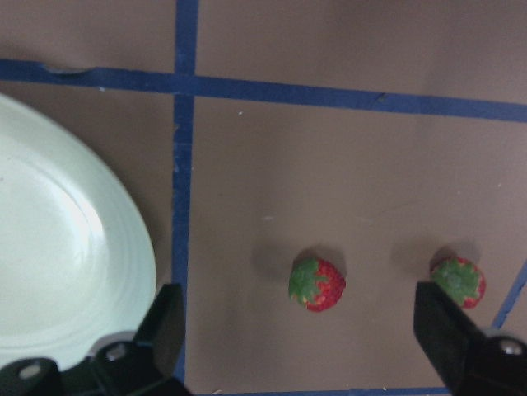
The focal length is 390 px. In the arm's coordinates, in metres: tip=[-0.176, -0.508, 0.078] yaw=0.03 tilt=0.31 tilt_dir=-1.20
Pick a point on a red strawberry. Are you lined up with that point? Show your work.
Red strawberry: at (317, 285)
Going straight down, the gripper lands at: (278, 206)
Offset right in the image ≈ 0.019 m
Offset up in the image ≈ -0.040 m
Image right, in the arm's axes = (cos(yaw), sin(yaw)) = (cos(0.03), sin(0.03)) = (1.000, 0.030)
Image up, in the arm's axes = (-sin(yaw), cos(yaw)) = (-0.030, 1.000)
Move = offset right · image right + offset up · image up = 0.019 · (1.000, 0.030) + (-0.040) · (-0.030, 1.000) = (0.020, -0.039) m
Goal = tip + move = (-0.176, -0.508) + (0.020, -0.039) = (-0.156, -0.547) m
Length of the move = √(0.020² + (-0.039)²) = 0.044 m
Lined up (within 0.02 m)? 0.044 ≥ 0.02, so no
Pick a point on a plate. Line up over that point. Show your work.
Plate: at (77, 266)
Going straight down, the gripper lands at: (278, 206)
Offset right in the image ≈ -0.117 m
Offset up in the image ≈ -0.026 m
Image right, in the arm's axes = (cos(yaw), sin(yaw)) = (cos(0.03), sin(0.03)) = (1.000, 0.030)
Image up, in the arm's axes = (-sin(yaw), cos(yaw)) = (-0.030, 1.000)
Move = offset right · image right + offset up · image up = -0.117 · (1.000, 0.030) + (-0.026) · (-0.030, 1.000) = (-0.116, -0.030) m
Goal = tip + move = (-0.176, -0.508) + (-0.116, -0.030) = (-0.292, -0.538) m
Length of the move = √((-0.116)² + (-0.030)²) = 0.120 m
Lined up already (within 0.02 m)? 0.120 ≥ 0.02, so no
